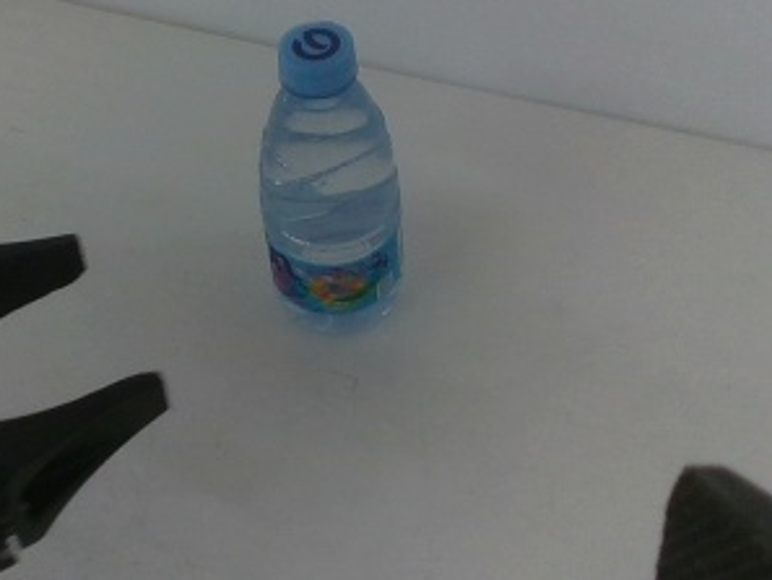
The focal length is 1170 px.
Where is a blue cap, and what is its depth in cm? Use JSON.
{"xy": [318, 45], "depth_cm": 46.7}
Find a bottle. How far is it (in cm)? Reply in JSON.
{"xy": [328, 191], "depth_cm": 50.7}
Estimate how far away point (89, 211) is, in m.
0.666
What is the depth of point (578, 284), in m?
0.600
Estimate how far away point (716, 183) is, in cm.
63.3
